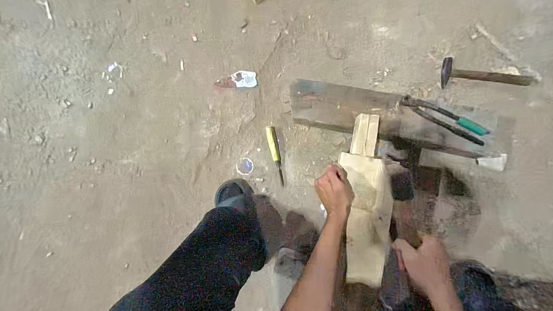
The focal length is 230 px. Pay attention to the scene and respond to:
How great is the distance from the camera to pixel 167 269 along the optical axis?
0.328 m

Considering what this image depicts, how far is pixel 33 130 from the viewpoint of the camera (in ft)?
2.776

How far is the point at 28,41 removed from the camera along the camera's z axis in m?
0.842

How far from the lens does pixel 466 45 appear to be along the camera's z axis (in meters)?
0.689

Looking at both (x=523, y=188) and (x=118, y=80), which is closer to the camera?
(x=523, y=188)

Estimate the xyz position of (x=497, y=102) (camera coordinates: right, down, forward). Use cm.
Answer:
(62.1, -15.0, 66.1)

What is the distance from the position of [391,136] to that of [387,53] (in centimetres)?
27.7

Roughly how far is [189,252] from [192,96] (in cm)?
55.5

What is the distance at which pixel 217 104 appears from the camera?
761mm

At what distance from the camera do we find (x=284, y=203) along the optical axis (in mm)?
709

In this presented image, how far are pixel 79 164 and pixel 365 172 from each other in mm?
884

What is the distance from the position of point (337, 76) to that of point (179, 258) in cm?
64.3

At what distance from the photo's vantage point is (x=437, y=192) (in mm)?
655

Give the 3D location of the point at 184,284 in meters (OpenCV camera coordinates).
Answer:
(-0.134, 0.190, 0.345)

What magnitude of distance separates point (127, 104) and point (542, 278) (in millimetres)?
1299

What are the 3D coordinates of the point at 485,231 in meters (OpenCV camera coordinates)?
(0.554, 0.202, 0.622)

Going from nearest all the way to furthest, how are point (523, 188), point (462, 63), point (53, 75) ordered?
point (523, 188), point (462, 63), point (53, 75)

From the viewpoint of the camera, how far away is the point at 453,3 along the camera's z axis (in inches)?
27.99

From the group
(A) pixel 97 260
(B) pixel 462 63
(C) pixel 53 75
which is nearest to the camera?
(B) pixel 462 63

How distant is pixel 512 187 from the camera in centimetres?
62.3

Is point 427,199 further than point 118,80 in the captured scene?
No

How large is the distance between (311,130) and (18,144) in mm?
995

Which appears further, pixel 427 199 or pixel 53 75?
pixel 53 75
